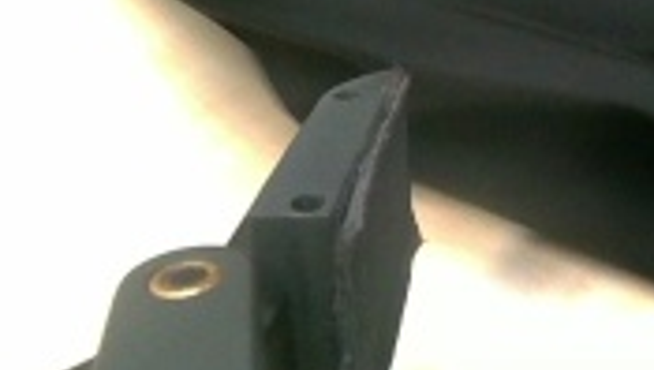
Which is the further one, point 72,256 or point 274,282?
point 72,256

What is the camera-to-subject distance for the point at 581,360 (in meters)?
0.135

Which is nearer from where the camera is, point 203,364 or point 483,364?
point 203,364

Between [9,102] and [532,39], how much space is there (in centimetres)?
10.3

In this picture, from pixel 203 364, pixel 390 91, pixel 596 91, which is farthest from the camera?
pixel 596 91

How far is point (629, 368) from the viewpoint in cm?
13.3

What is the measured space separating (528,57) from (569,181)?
0.080 feet

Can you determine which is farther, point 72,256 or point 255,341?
point 72,256

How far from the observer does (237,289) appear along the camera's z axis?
6.9 cm

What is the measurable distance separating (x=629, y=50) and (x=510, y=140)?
3.4cm

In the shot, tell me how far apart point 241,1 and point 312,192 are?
0.095m

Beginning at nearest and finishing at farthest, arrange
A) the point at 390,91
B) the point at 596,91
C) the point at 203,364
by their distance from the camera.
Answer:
the point at 203,364 < the point at 390,91 < the point at 596,91

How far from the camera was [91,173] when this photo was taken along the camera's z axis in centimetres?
16.3

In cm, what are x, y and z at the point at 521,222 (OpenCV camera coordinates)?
(3.4, 0.7, 14.0)

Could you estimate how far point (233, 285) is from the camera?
0.227ft

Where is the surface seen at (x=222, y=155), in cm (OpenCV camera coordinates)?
(-1.9, -0.6, 15.9)

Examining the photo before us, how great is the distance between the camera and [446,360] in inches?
5.47

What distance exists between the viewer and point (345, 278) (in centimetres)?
7.3

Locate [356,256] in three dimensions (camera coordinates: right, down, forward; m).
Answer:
(0.003, 0.006, 0.074)

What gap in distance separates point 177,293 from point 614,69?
0.330 feet

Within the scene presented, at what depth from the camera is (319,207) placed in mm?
75

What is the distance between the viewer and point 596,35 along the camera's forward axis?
15.3cm

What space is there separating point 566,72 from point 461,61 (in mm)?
19
